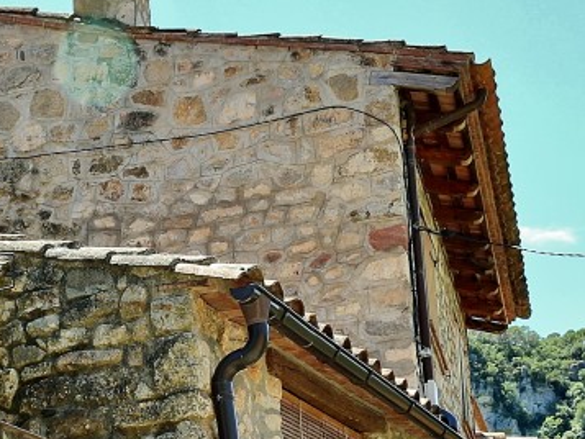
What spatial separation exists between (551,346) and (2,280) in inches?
1514

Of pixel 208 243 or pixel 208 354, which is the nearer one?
pixel 208 354

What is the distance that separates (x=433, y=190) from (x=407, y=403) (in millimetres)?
3181

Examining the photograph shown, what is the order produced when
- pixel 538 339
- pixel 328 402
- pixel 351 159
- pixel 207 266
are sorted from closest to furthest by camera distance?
pixel 207 266
pixel 328 402
pixel 351 159
pixel 538 339

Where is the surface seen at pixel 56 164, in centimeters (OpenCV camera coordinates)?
(-176, -41, 1046)

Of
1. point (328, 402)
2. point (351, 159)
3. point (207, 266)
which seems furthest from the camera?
point (351, 159)

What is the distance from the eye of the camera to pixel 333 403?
838cm

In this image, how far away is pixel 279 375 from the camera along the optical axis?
301 inches

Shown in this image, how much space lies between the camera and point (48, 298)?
7.07 m

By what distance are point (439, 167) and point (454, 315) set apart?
1.99 meters

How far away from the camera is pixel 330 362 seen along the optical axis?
7.46m

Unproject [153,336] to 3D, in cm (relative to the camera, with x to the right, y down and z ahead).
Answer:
(-67, 57, 679)

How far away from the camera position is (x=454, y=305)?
12.6 m

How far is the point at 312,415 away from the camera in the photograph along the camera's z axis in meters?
8.20

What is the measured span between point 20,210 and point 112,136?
0.88 m

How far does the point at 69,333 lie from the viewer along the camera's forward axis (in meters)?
6.95

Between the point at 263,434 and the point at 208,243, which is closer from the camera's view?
the point at 263,434

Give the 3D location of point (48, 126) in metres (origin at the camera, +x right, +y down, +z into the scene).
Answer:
(-1.84, -0.70, 10.55)

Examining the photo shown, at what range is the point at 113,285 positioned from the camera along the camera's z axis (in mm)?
6958

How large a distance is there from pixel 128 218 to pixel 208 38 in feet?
4.78

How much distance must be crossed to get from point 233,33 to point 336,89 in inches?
35.6

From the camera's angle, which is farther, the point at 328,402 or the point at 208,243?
the point at 208,243

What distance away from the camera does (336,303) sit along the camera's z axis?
9.76 m
